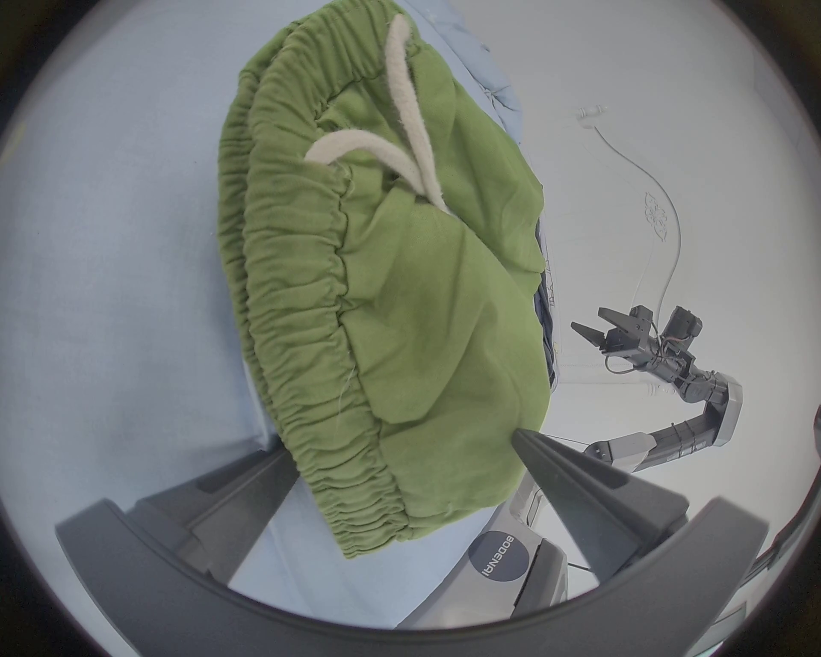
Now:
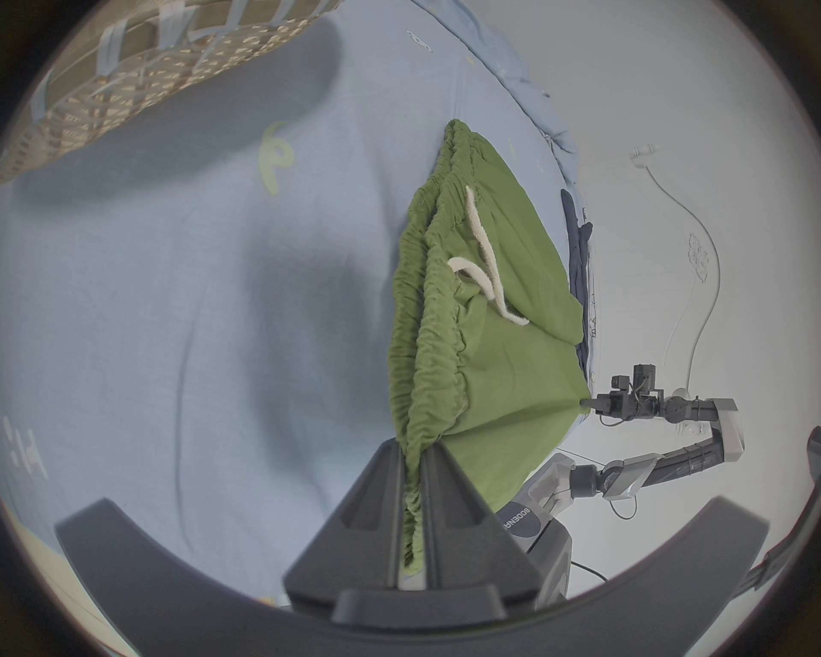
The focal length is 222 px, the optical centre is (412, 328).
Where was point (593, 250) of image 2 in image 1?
[542, 214]
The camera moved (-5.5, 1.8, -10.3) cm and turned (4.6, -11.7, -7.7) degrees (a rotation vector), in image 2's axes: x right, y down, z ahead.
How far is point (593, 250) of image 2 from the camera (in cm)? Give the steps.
Match in image 1: (542, 214)
Lens distortion: too large to triangulate
Depth ≈ 85.8 cm
